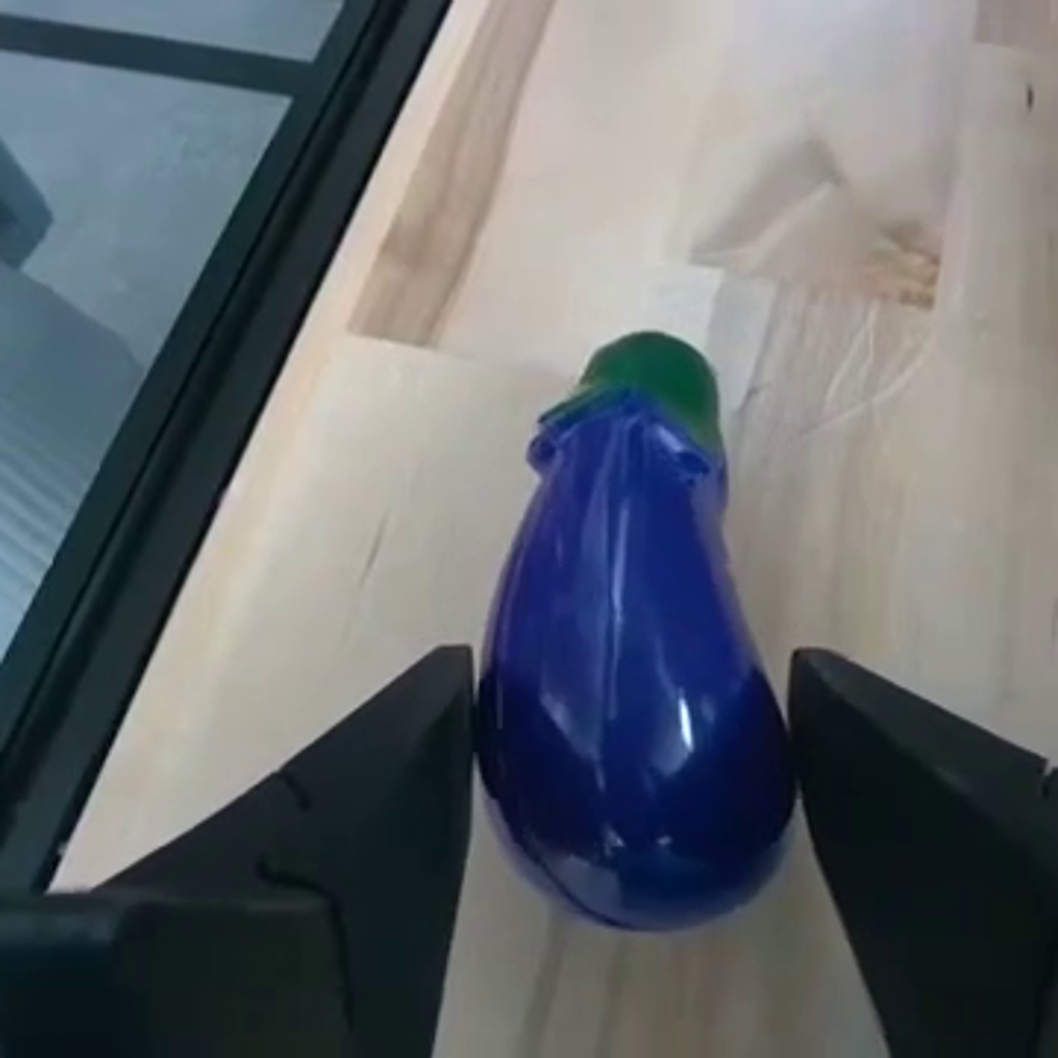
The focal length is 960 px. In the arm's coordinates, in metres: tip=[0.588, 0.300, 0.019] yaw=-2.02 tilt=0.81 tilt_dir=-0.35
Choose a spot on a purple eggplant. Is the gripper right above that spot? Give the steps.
Purple eggplant: pixel (630, 721)
Going straight down, the gripper lands at: (654, 687)
Offset right in the picture ≈ -0.002 m
Offset up in the picture ≈ -0.008 m
Picture right, in the arm's axes = (cos(yaw), sin(yaw)) = (cos(-2.02), sin(-2.02)) = (-0.434, -0.901)
Picture up, in the arm's axes = (-sin(yaw), cos(yaw)) = (0.901, -0.434)
Move = offset right × picture right + offset up × picture up = -0.002 × (-0.434, -0.901) + (-0.008) × (0.901, -0.434) = (-0.006, 0.005) m
Target = tip + move = (0.588, 0.300) + (-0.006, 0.005) = (0.582, 0.305) m
Length of the move = √((-0.006)² + 0.005²) = 0.008 m
Lined up (within 0.02 m)? 0.008 < 0.02, so yes
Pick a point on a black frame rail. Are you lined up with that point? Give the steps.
Black frame rail: pixel (218, 442)
Going straight down, the gripper lands at: (654, 687)
Offset right in the picture ≈ -0.064 m
Offset up in the picture ≈ 0.043 m
Picture right, in the arm's axes = (cos(yaw), sin(yaw)) = (cos(-2.02), sin(-2.02)) = (-0.434, -0.901)
Picture up, in the arm's axes = (-sin(yaw), cos(yaw)) = (0.901, -0.434)
Move = offset right × picture right + offset up × picture up = -0.064 × (-0.434, -0.901) + 0.043 × (0.901, -0.434) = (0.067, 0.039) m
Target = tip + move = (0.588, 0.300) + (0.067, 0.039) = (0.655, 0.339) m
Length of the move = √(0.067² + 0.039²) = 0.078 m
Lined up (within 0.02 m)? 0.078 ≥ 0.02, so no
